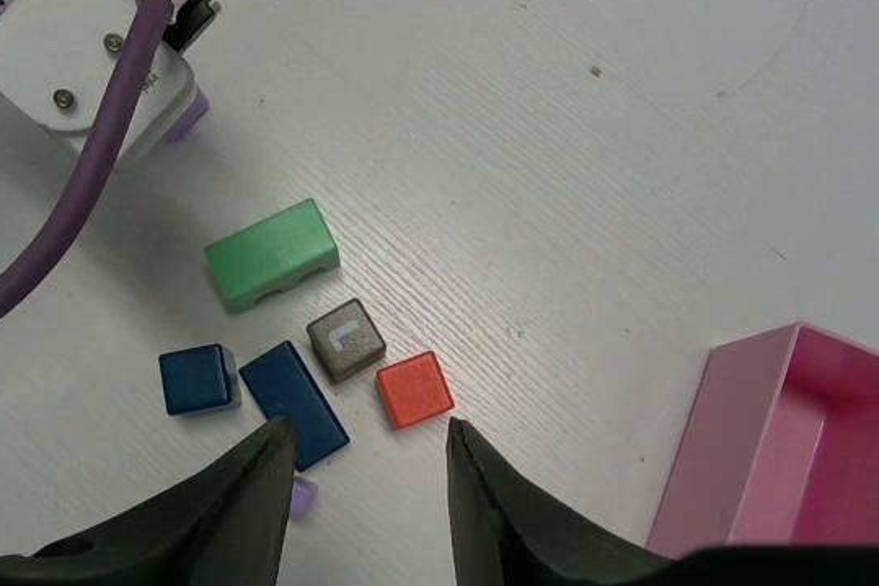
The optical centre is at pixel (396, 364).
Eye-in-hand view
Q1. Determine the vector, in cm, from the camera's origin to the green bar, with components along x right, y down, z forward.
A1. (-6.4, -5.0, 30.7)

